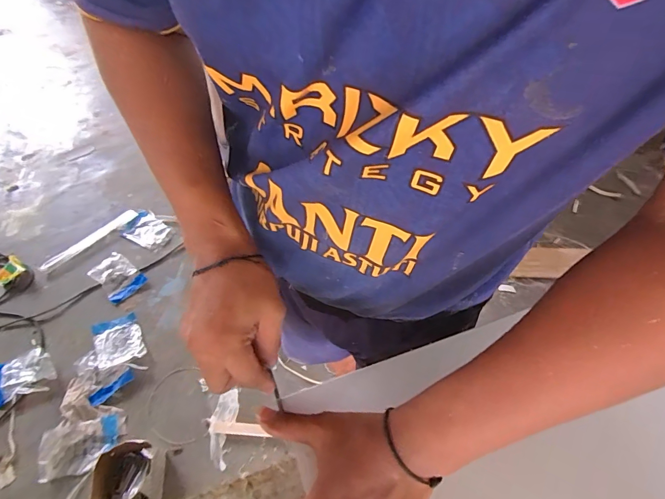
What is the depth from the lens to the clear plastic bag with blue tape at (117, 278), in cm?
139.2
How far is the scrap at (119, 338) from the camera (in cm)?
125.0
